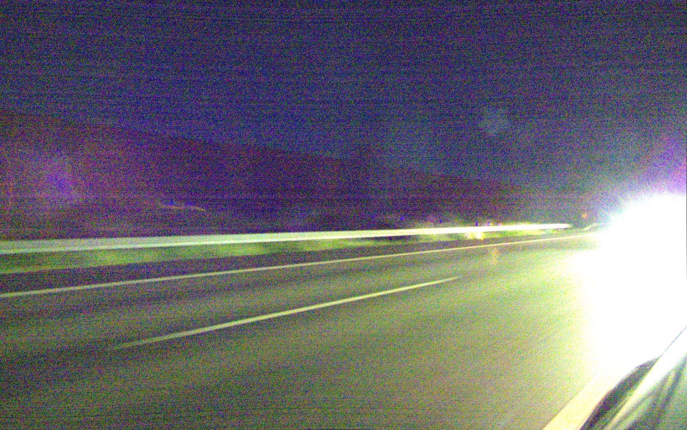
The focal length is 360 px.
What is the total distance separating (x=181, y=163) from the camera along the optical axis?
54.2 feet

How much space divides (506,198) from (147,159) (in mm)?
34452

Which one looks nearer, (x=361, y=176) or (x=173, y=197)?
(x=173, y=197)

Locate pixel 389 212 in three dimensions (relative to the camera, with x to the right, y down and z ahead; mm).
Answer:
(3453, 127, 24345)

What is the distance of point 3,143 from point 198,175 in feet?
22.4

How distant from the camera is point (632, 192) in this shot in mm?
73169

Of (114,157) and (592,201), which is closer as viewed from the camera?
(114,157)

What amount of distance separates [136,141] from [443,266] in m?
13.6

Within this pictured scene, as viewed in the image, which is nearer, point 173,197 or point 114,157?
point 114,157

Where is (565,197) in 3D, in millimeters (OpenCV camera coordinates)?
(31761, -1819, 49687)

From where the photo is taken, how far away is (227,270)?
8.98m

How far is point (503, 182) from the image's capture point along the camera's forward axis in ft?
123

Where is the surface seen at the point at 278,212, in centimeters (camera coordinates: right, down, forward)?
(-329, 8, 1941)

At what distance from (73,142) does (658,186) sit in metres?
97.6

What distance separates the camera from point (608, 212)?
6275cm

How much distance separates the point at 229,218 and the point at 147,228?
141 inches

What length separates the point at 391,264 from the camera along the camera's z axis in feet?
33.9

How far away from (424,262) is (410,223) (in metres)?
13.7

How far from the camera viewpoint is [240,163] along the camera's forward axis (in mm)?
18509

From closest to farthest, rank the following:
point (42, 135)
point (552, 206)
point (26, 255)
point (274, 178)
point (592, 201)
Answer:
point (26, 255) < point (42, 135) < point (274, 178) < point (552, 206) < point (592, 201)

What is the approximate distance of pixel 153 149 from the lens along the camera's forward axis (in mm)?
15772

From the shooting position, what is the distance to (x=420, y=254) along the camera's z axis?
42.4 ft

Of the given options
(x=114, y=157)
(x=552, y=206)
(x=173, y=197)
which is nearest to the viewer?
(x=114, y=157)
